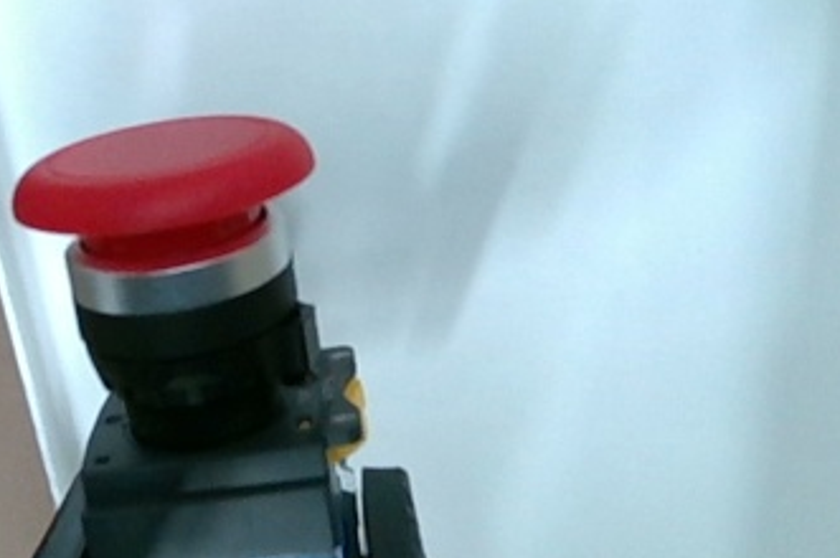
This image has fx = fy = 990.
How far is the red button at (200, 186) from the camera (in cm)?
13.3
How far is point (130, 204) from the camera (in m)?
0.12
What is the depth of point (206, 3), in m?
0.30
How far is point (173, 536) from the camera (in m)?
0.13
